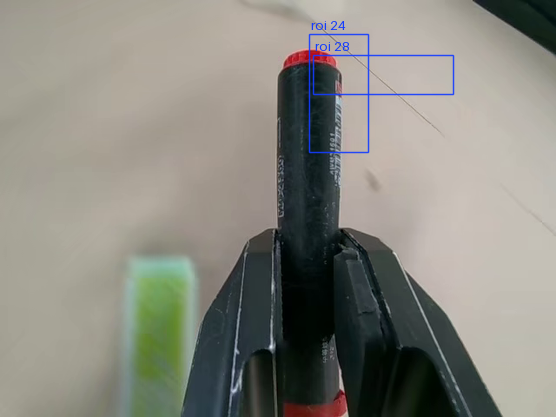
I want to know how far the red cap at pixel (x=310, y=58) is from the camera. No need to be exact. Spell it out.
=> eighty-six millimetres
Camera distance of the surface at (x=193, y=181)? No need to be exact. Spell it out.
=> one hundred fifty millimetres
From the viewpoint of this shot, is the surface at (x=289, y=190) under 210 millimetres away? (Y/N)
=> Y
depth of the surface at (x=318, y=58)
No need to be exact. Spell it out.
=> eighty-six millimetres
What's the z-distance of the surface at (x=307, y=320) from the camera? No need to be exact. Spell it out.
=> eighty-three millimetres
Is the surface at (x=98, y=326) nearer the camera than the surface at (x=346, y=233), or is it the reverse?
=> the surface at (x=346, y=233)
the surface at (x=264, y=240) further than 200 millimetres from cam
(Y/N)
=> N
